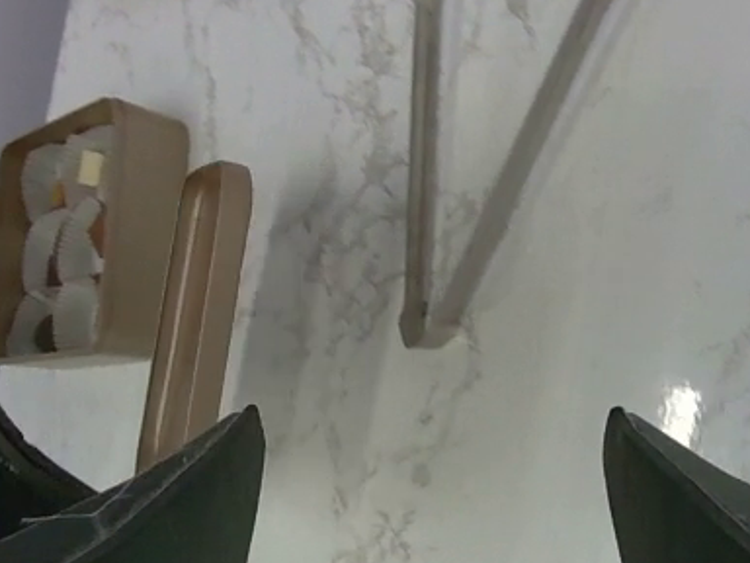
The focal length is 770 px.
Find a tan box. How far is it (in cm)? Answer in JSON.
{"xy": [145, 165], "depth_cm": 53.8}
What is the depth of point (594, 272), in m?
0.359
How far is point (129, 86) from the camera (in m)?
0.629
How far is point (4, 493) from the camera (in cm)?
24.5
